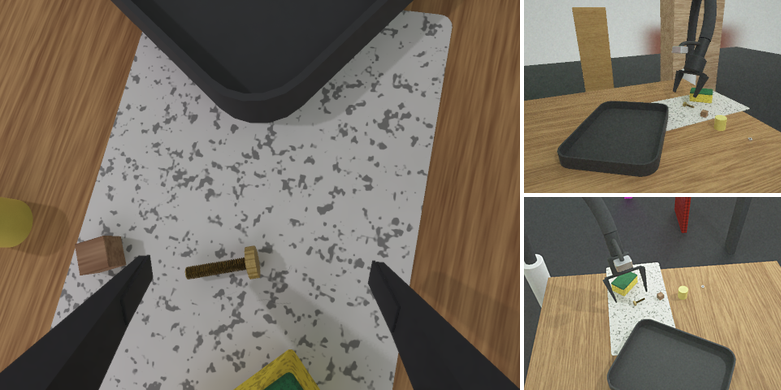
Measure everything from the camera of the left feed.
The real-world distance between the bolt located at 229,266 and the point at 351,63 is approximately 16 centimeters.
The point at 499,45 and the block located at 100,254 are 28 centimeters apart.
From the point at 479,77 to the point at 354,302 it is 16 centimeters.
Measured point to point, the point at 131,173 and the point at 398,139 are 18 centimeters apart.
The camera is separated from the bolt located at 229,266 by 18 centimeters.
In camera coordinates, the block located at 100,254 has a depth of 19 centimeters.
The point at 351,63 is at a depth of 21 centimeters.
